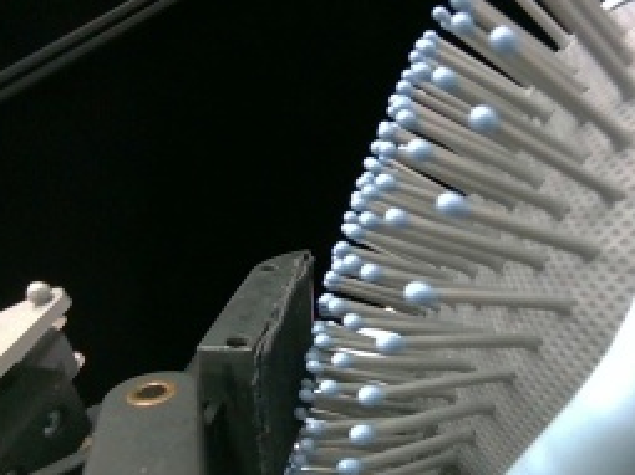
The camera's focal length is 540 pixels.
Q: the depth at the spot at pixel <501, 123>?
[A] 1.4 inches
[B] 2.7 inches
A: [B]
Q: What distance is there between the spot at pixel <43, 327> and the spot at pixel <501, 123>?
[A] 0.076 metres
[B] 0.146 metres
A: [B]
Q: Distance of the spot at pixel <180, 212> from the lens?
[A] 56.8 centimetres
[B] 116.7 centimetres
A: [B]
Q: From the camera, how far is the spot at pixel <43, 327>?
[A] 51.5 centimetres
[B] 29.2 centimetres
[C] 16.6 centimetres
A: [C]
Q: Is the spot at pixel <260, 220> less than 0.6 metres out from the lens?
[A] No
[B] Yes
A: [A]
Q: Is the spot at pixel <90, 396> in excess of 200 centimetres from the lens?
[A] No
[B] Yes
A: [A]
